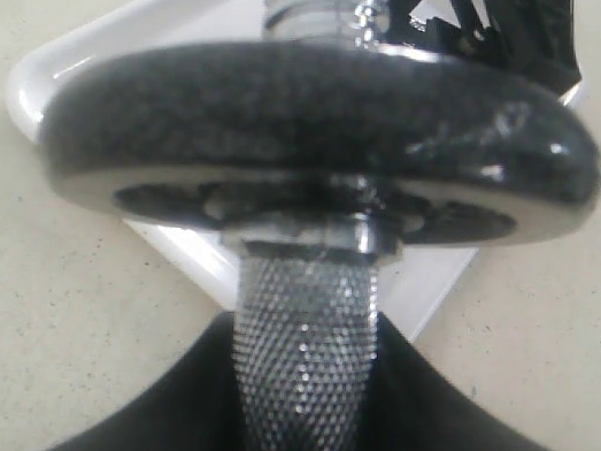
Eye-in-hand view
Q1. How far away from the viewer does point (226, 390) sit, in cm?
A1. About 8.3 centimetres.

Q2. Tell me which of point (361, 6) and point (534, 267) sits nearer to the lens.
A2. Point (361, 6).

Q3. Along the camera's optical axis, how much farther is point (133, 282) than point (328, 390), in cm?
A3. About 13.4 centimetres.

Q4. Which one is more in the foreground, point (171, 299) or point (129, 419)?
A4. Point (129, 419).

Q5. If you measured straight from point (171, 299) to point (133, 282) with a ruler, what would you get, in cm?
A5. About 1.6 centimetres.

